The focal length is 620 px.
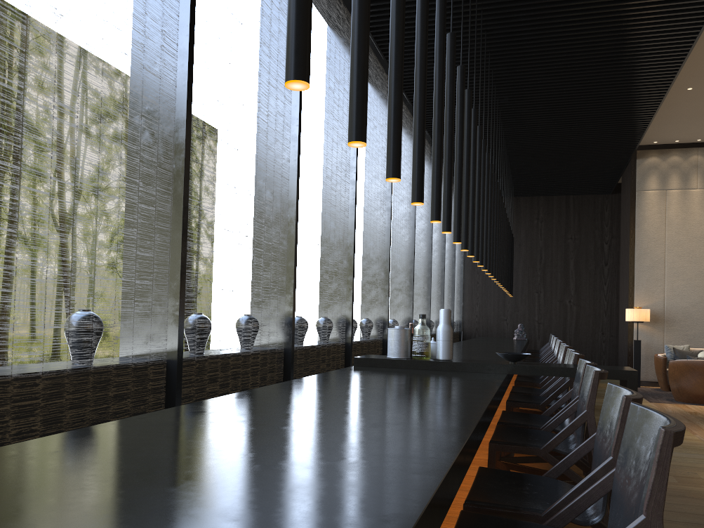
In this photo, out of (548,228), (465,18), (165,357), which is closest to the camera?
(165,357)

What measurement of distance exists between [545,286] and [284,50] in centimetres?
1091

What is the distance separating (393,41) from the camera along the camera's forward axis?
2.52 meters

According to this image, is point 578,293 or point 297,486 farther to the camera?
point 578,293

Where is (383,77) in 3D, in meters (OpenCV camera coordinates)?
(0.37, -2.16, 7.36)

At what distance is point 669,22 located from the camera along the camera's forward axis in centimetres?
611

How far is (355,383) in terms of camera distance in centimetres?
307

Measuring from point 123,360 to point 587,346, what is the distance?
12563 millimetres

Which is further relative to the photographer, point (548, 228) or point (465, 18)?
point (548, 228)

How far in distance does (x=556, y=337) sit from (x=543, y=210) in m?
5.29

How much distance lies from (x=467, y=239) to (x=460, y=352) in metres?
2.03

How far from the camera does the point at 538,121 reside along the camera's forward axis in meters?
9.11

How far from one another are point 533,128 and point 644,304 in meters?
3.81

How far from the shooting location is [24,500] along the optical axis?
1032 millimetres

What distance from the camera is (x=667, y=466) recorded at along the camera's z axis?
121cm

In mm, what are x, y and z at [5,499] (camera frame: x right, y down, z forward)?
(-590, 401, 1036)

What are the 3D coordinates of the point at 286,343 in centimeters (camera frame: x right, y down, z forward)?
(-48, 58, 452)

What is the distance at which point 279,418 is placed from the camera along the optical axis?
1.96 metres

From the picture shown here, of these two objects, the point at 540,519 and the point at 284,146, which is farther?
the point at 284,146

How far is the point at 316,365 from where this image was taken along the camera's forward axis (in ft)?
17.0

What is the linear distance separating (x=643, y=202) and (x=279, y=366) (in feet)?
28.6

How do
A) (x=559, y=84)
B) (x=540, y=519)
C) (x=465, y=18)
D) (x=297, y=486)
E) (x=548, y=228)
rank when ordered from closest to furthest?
(x=297, y=486), (x=540, y=519), (x=465, y=18), (x=559, y=84), (x=548, y=228)

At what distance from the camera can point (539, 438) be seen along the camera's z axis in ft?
10.0
